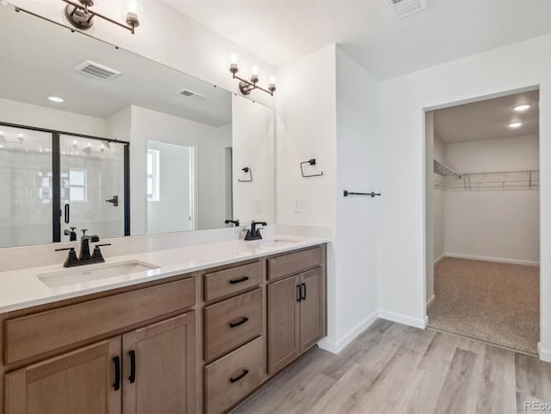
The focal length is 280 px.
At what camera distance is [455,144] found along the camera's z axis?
6027mm

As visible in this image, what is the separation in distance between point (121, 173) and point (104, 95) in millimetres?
450

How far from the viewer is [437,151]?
18.1 ft

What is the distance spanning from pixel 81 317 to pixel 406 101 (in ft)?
10.1

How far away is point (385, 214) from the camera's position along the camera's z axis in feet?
9.77

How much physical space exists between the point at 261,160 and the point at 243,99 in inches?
21.5

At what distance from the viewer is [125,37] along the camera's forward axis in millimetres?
1693

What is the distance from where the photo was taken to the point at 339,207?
235cm

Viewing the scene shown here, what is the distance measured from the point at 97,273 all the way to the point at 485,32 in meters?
3.07

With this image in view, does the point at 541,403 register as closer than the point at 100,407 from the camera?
No

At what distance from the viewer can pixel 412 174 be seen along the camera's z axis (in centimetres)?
279

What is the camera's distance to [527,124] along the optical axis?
4.59 meters

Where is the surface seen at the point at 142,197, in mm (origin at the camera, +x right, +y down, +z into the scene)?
(-843, -59, 1795)

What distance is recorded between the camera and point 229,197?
2366 millimetres

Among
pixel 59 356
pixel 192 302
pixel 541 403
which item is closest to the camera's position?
pixel 59 356

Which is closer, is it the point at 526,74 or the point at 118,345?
the point at 118,345

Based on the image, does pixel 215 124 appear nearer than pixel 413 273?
Yes

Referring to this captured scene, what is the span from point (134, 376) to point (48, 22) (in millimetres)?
1737

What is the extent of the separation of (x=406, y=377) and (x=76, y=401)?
76.4 inches

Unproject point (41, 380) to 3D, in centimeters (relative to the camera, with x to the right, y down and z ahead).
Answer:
(-79, 58, 96)

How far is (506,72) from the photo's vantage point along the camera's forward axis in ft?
7.66

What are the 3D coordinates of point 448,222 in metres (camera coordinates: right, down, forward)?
(3.75, 0.32, 6.15)

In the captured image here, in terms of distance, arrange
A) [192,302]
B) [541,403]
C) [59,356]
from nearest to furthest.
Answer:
1. [59,356]
2. [192,302]
3. [541,403]
